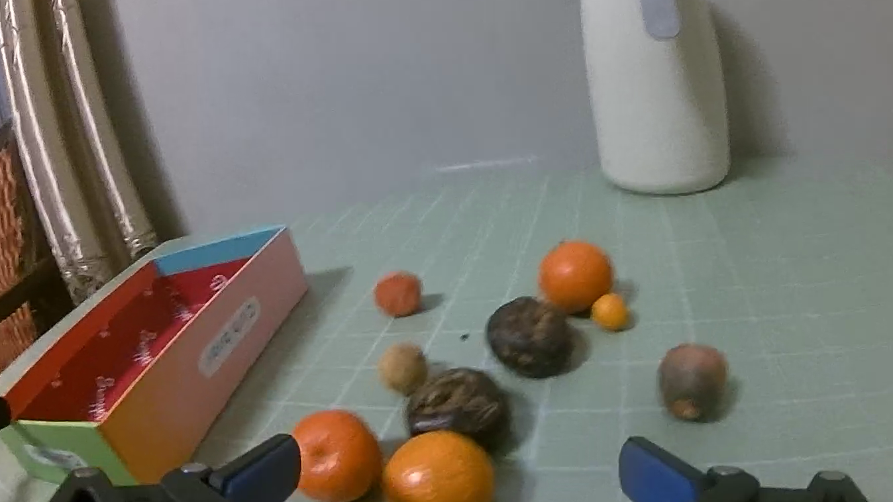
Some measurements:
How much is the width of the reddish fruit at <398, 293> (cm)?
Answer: Roughly 3 cm.
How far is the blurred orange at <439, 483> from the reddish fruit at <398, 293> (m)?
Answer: Roughly 0.17 m.
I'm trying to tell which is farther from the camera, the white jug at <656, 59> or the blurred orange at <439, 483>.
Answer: The white jug.
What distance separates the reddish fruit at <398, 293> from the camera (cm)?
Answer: Roughly 32 cm.
